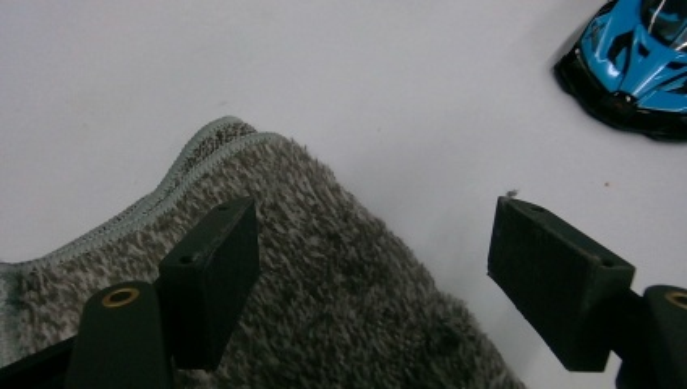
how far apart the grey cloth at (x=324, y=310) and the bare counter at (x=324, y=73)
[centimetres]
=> approx. 13.3 centimetres
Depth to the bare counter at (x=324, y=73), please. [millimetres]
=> approx. 185 millimetres
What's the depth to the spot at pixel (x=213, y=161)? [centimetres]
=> approx. 11.4 centimetres
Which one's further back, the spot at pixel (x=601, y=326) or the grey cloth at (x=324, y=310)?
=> the grey cloth at (x=324, y=310)
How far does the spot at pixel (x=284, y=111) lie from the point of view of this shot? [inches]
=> approx. 6.9 inches
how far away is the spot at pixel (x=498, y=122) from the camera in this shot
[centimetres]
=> approx. 16.5 centimetres
